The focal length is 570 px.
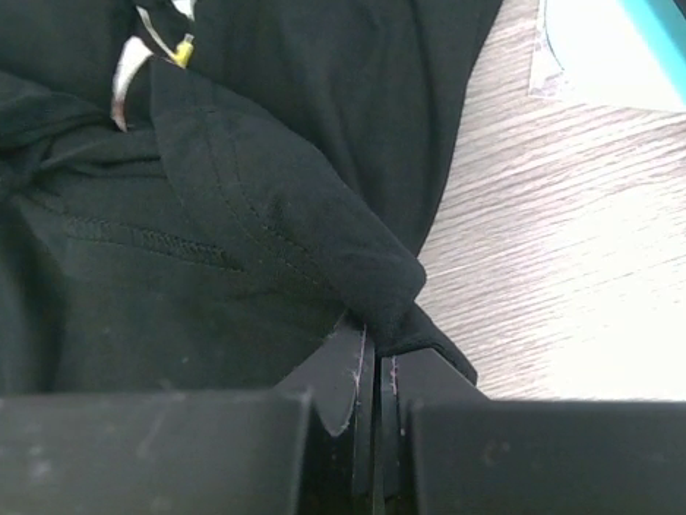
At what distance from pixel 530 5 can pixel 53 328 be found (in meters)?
0.231

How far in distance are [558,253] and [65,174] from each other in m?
0.195

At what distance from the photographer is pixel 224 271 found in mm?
214

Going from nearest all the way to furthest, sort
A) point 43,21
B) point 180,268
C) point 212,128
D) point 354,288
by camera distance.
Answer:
point 354,288 < point 212,128 < point 180,268 < point 43,21

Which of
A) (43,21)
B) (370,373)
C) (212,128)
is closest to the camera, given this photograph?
(370,373)

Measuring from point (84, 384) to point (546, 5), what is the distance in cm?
23.8

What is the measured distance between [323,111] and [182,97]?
0.052 m

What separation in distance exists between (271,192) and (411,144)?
0.068 metres

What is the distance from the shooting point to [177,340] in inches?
8.97

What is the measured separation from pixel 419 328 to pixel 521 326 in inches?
4.36

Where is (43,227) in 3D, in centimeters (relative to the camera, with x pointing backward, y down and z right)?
(-23.0, -1.2, -11.5)

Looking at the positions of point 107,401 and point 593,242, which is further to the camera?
point 593,242

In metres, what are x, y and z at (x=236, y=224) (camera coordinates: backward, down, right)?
(-0.187, -0.011, -0.034)

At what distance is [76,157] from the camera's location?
0.227m

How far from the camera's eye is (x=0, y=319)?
0.789ft

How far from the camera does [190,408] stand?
36 millimetres

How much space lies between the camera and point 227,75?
22.6cm

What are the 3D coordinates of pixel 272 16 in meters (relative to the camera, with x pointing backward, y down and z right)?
(-0.220, -0.092, -0.027)

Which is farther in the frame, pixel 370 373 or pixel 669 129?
pixel 669 129

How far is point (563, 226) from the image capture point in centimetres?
21.7

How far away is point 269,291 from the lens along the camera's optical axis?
8.35 inches

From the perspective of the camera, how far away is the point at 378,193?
213 mm

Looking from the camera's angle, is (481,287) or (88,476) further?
(481,287)
